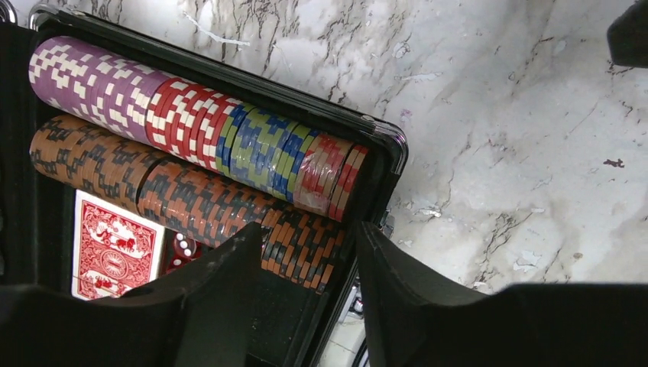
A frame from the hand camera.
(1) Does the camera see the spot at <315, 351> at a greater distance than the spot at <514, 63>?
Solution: Yes
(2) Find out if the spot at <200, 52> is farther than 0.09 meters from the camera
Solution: Yes
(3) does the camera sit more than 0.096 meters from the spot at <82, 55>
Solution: Yes
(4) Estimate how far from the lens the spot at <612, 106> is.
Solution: 0.157 meters
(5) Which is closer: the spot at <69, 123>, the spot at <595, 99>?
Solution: The spot at <595, 99>
